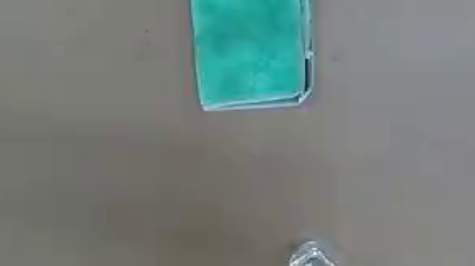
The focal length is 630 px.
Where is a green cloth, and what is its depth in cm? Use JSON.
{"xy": [252, 15], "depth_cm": 61.8}
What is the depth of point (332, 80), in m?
0.637
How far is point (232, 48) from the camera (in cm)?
62.3
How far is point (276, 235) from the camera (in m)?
0.646
